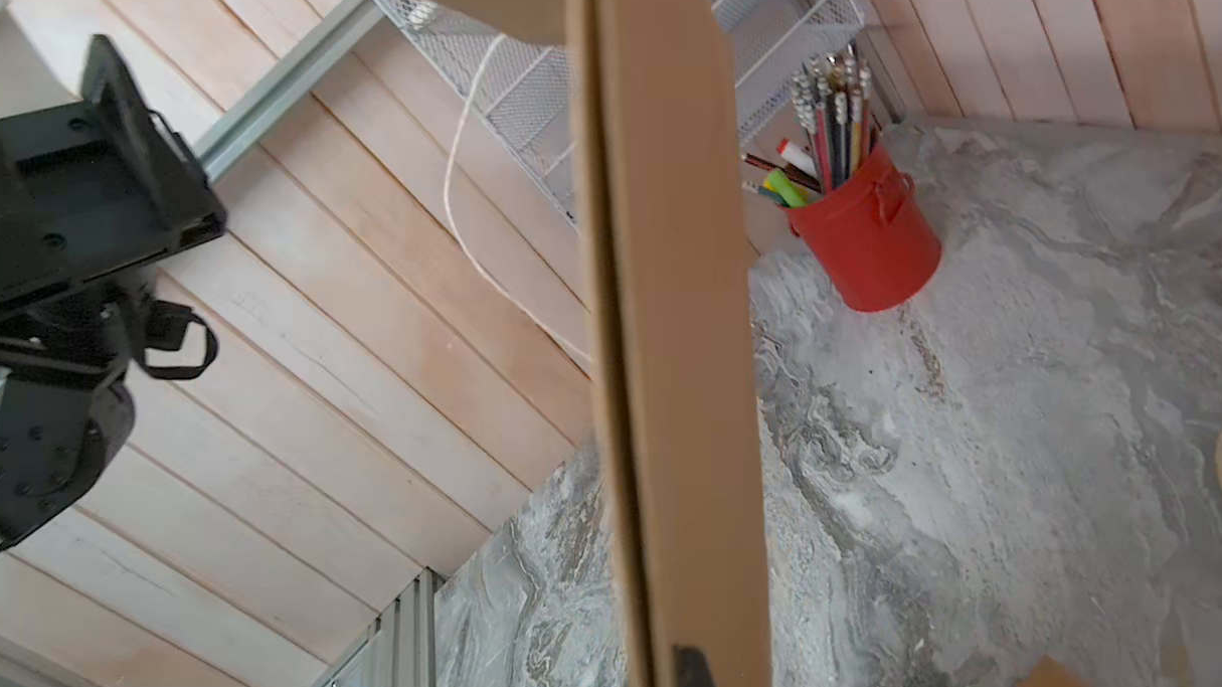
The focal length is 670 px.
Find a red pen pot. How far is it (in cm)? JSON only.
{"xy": [868, 233], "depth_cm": 52.9}
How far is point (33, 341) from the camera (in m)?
0.318
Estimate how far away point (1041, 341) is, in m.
0.446
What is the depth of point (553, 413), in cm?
77.9
